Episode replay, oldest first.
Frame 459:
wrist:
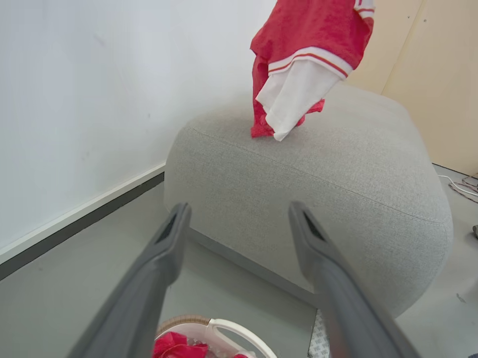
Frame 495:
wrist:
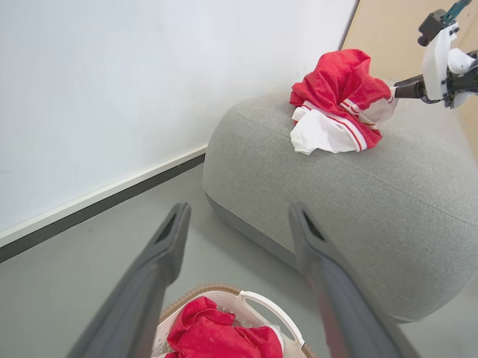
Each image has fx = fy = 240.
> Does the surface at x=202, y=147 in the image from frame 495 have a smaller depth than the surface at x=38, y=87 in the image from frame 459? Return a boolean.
False
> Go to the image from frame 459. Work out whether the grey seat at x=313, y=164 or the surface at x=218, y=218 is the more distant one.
surface at x=218, y=218
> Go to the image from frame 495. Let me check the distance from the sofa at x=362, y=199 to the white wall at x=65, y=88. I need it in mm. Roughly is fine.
558
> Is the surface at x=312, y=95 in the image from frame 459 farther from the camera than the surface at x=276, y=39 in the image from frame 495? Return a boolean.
False
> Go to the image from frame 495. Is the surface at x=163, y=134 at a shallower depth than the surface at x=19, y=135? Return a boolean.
False
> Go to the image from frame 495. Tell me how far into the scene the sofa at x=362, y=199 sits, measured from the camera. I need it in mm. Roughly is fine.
402
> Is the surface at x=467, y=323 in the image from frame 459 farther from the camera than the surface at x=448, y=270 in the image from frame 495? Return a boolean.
True
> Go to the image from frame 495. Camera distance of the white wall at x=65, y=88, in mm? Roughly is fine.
431
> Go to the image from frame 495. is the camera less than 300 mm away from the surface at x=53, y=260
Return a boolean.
False
